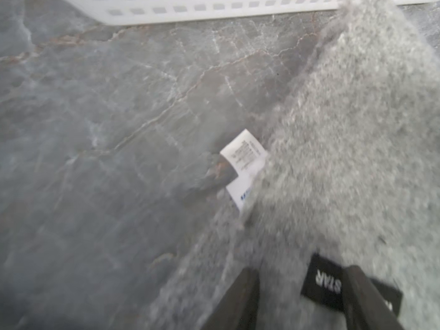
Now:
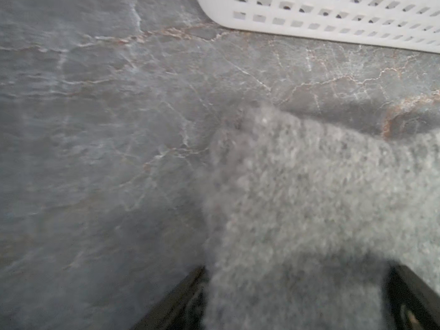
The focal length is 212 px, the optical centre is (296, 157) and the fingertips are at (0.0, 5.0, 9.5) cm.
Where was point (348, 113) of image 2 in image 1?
[263, 88]
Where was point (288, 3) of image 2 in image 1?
out of view
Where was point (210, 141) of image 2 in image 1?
[121, 138]
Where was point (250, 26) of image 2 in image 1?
[138, 20]
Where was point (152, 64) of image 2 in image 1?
[50, 76]
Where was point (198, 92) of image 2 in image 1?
[101, 94]
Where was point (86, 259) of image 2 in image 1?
[17, 258]
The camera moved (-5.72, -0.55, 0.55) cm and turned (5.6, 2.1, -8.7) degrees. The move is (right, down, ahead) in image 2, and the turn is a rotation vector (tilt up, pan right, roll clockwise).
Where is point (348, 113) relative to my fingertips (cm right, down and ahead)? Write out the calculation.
In image 1: (263, 88)
Lens distortion: small
With the camera's turn undone = (263, 88) rotated by (-5.6, -2.1, 8.7) degrees = (265, 105)
Disparity in x = 265 − 348 = -83 px
Pixels from centre = 265 − 296 = -31 px
Depth = (focal length × move right − pixels from centre × move ahead) / disparity = (212 × (-5.72) − (-31) × 0.55) / (-83) = (-1212.64 − (-17.05)) / (-83) = -1195.59 / (-83) = 14.4 cm
Right of the camera ≈ 3.5 cm
Down from the camera ≈ -2.8 cm
Offset = (right, down, depth) − fingertips = (3.5, -2.8, 14.4) − (0.0, 5.0, 9.5) = (3.5, -7.8, 4.9) cm
Between the fingers? no
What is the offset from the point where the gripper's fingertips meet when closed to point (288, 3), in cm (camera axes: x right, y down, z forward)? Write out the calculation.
In image 1: out of view, so can't triangulate
Depth ≈ 10.2 cm
Right of the camera ≈ -0.4 cm
Down from the camera ≈ -6.9 cm
Offset = (right, down, depth) − fingertips = (-0.4, -6.9, 10.2) − (0.0, 5.0, 9.5) = (-0.4, -11.9, 0.7) cm
Between the fingers? no
